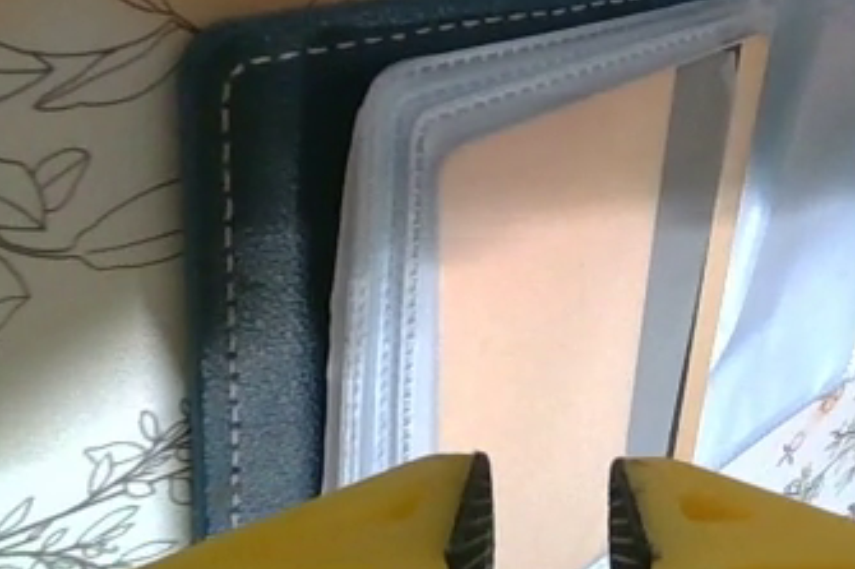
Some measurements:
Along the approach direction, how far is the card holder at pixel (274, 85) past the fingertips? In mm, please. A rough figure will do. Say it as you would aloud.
Twelve millimetres

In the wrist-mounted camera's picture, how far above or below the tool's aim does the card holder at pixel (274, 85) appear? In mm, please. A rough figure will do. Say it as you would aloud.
Thirty-seven millimetres up

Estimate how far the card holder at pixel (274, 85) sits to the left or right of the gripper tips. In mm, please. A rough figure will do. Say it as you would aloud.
Twenty-five millimetres left

